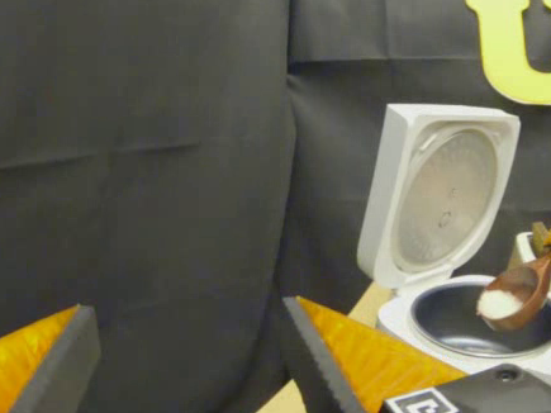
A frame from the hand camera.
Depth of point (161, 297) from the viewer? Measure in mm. 847 millimetres
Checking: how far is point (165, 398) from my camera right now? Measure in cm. 91.8 centimetres
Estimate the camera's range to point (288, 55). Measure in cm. 111.7 centimetres
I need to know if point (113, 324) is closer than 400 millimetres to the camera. no
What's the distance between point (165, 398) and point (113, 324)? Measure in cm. 34.2 centimetres
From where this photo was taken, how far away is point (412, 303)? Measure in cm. 52.0 centimetres
